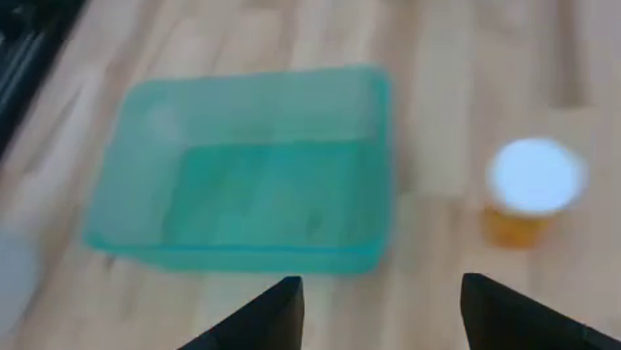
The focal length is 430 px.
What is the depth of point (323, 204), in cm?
31.5
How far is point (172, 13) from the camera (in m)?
0.43
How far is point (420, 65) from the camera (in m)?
0.35
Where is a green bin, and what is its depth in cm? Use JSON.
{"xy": [244, 175], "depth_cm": 33.6}
